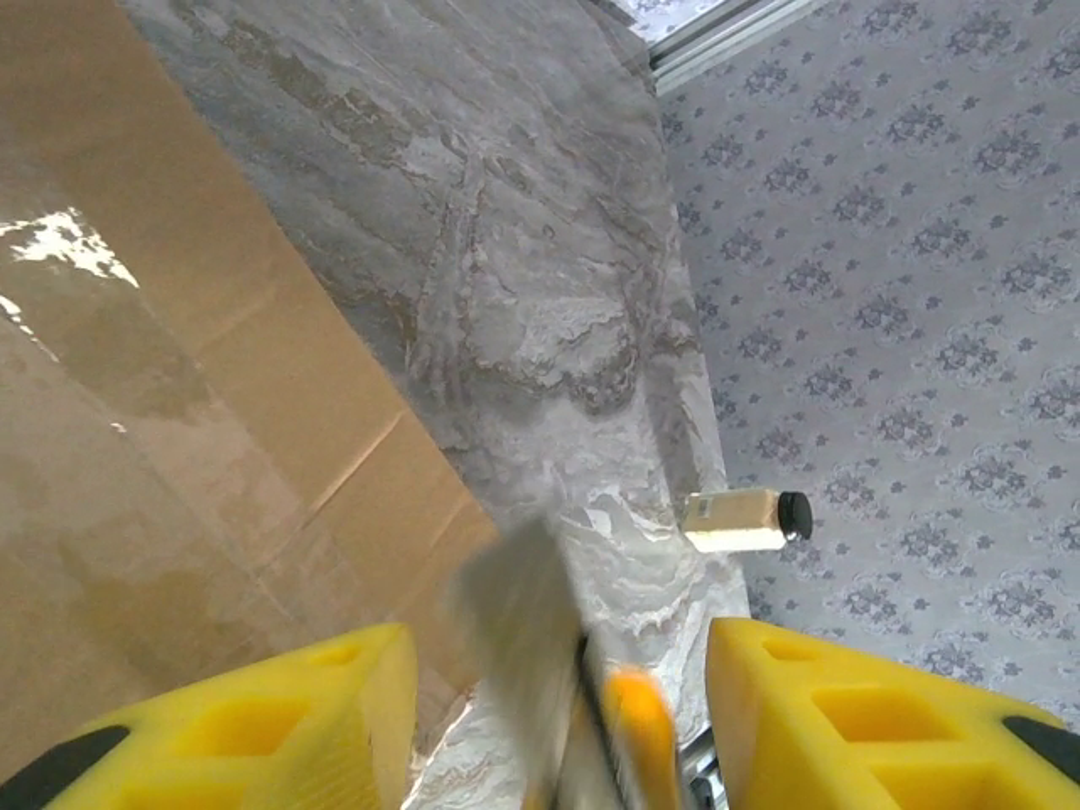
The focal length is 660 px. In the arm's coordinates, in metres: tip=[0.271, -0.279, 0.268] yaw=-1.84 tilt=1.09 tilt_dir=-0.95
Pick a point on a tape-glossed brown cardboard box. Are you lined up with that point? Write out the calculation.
Tape-glossed brown cardboard box: pixel (226, 496)
Going straight down, the gripper lands at: (267, 643)
Gap right in the picture ~ -0.014 m
Gap up in the picture ~ 0.030 m
Picture right, in the arm's axes = (cos(yaw), sin(yaw)) = (cos(-1.84), sin(-1.84)) = (-0.266, -0.964)
Picture up, in the arm's axes = (-sin(yaw), cos(yaw)) = (0.964, -0.266)
Move = gap right * picture right + gap up * picture up = -0.014 * (-0.266, -0.964) + 0.030 * (0.964, -0.266) = (0.033, 0.006) m
New position = tip + move = (0.271, -0.279) + (0.033, 0.006) = (0.304, -0.273) m
Length of the move = sqrt(0.033**2 + 0.006**2) = 0.034 m
Lined up (within 0.02 m)? 0.034 >= 0.02, so no
